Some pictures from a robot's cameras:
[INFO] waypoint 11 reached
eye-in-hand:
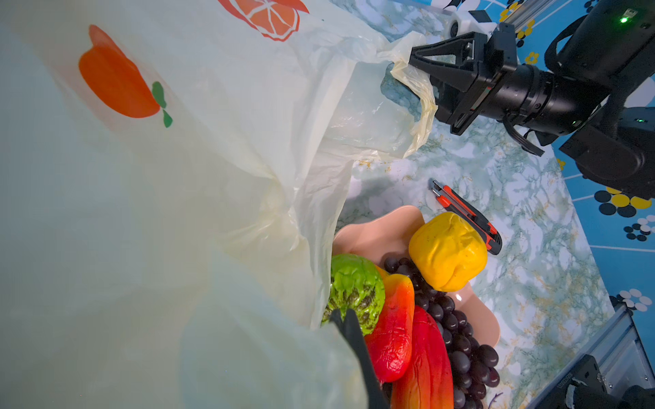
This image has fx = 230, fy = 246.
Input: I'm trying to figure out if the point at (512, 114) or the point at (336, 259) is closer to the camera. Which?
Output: The point at (336, 259).
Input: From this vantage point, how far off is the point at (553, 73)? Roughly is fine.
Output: 247 mm.
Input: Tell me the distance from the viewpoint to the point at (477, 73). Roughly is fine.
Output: 225 mm.
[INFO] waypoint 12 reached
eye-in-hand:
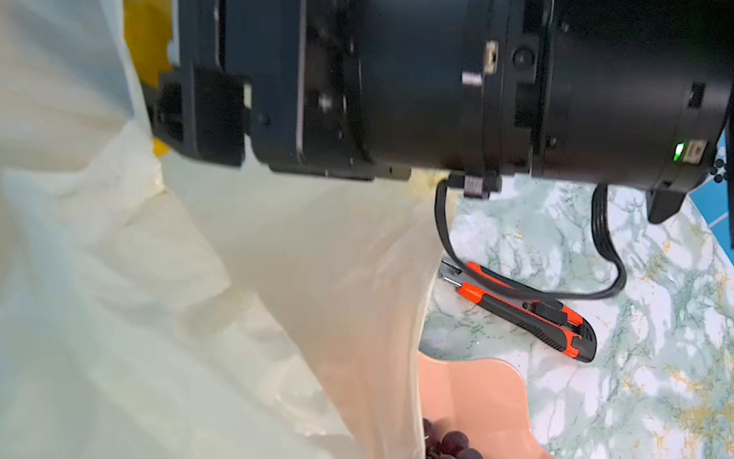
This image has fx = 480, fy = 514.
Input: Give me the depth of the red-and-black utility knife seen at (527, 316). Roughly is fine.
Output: 391 mm.
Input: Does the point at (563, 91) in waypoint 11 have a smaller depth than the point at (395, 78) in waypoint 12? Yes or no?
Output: No.
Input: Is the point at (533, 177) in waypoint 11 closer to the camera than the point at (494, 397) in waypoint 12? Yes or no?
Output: No.
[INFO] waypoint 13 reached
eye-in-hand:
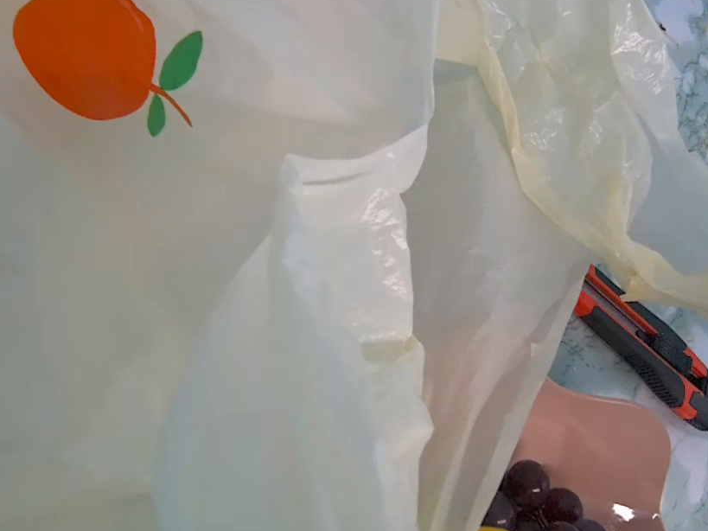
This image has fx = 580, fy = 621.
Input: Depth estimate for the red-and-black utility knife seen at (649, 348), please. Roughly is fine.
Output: 366 mm.
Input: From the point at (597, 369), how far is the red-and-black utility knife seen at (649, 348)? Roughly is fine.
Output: 40 mm.
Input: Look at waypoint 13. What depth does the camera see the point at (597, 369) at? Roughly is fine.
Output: 358 mm.
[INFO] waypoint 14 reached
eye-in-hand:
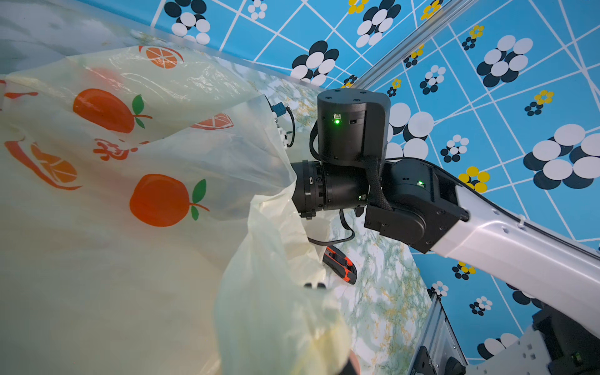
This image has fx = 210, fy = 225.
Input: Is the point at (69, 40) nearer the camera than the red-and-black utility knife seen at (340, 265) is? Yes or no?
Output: Yes.
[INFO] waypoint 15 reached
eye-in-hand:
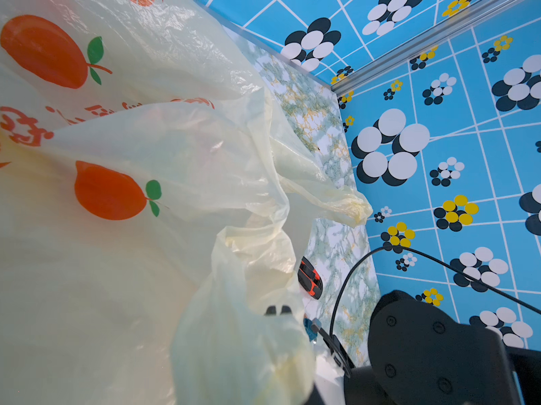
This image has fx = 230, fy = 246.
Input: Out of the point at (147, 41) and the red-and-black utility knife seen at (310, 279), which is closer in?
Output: The point at (147, 41).
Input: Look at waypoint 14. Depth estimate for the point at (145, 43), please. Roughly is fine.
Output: 321 mm.
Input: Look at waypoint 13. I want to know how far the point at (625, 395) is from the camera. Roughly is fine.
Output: 365 mm.
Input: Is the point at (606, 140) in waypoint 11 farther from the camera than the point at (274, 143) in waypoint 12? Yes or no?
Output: Yes.
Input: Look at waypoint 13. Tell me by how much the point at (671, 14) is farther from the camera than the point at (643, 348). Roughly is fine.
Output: 154 mm.
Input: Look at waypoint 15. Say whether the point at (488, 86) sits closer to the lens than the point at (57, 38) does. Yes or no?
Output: No.
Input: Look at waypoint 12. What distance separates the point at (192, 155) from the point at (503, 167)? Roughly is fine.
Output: 83 mm.
